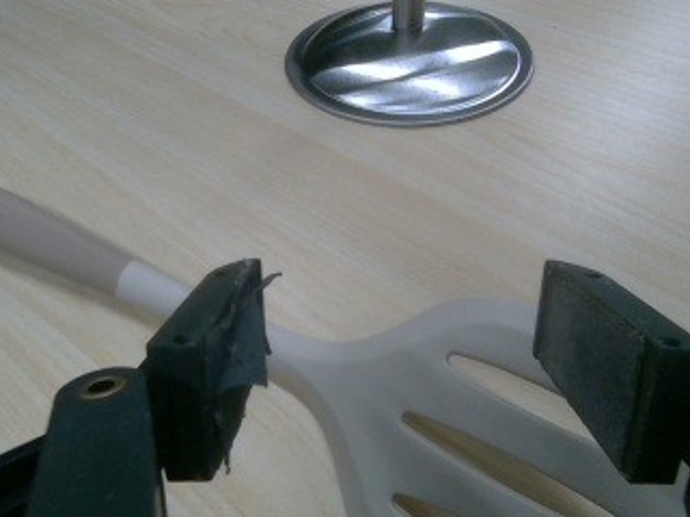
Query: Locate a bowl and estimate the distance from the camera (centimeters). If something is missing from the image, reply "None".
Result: None
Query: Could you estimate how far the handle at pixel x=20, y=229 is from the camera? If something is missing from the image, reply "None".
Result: Close to 20.2 cm.
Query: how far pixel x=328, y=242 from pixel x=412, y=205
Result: They're about 4.1 cm apart.
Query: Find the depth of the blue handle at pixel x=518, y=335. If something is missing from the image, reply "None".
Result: None
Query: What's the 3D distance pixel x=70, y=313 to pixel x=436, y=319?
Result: About 14.1 cm, straight-line.
